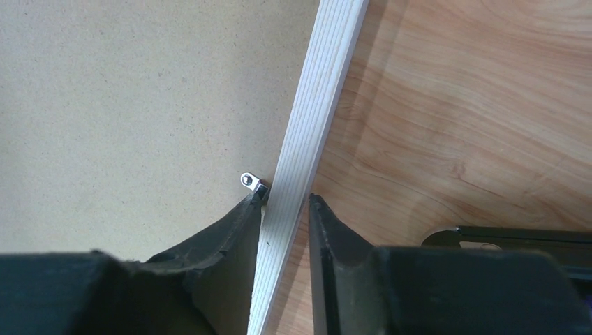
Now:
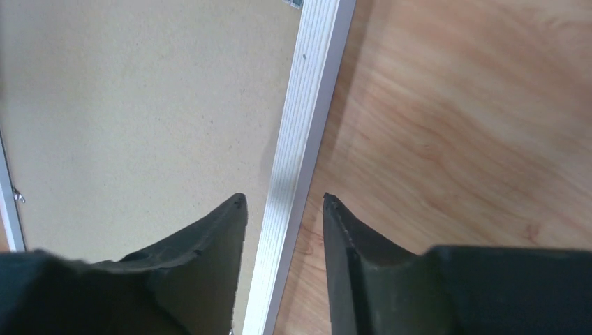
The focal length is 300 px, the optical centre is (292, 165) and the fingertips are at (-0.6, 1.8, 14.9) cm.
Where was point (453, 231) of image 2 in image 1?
[391, 187]
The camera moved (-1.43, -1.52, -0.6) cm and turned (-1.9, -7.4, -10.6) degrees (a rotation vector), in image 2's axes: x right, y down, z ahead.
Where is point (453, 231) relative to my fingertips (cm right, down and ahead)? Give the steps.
In image 1: (391, 187)
Lens distortion: small
Corrected for the turn = (391, 187) rotated by (1.9, 7.4, 10.6) degrees = (430, 200)
Disparity in y = 200 − 231 = -31 px
Pixels from centre = 200 − 165 = 35 px
Depth = (focal length × move down − pixels from centre × move ahead) ÷ disparity = (300 × (-1.52) − 35 × (-0.6)) ÷ (-31) = (-456 − (-21)) ÷ (-31) = -435 ÷ (-31) = 14.0 cm
Right of the camera = (x − centre x) × depth ÷ focal length = (453 − 292) × 14.0 ÷ 300 = 7.5 cm
Down from the camera = (y − centre y) × depth ÷ focal length = (231 − 165) × 14.0 ÷ 300 = 3.1 cm
From the fingertips = (right, down, depth) − fingertips = (7.5, 3.1, 14.0) − (-0.6, 1.8, 14.9) = (8.1, 1.3, -0.9) cm
Between the fingers? no
